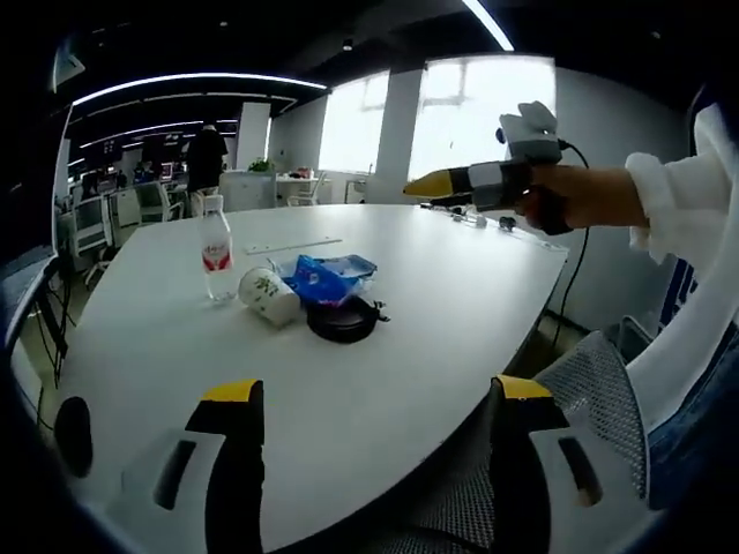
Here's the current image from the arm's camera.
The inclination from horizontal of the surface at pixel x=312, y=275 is 49°.
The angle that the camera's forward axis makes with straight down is 65°.
